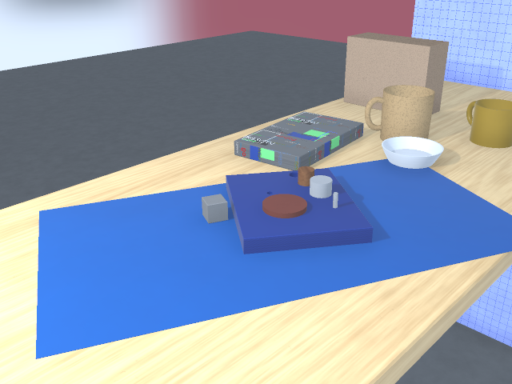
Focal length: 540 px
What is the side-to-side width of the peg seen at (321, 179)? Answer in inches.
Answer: 1.1 in
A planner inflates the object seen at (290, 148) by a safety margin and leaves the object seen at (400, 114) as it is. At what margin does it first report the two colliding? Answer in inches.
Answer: 0.4 in
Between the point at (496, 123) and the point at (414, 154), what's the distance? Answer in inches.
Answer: 6.1 in
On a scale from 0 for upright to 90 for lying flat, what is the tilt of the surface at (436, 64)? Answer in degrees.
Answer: 0 deg
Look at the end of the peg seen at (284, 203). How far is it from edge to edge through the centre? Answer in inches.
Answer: 2.2 in
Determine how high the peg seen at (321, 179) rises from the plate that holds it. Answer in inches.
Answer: 0.8 in
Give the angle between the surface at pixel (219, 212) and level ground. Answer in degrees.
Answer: 90 deg
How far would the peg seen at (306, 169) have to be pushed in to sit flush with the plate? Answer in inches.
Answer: 0.8 in
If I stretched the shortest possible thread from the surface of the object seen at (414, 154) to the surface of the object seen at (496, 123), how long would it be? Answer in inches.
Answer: 4.0 in
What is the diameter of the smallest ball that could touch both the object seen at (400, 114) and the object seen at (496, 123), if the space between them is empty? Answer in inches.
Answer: 2.8 in
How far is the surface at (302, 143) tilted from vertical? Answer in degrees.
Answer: 90 deg
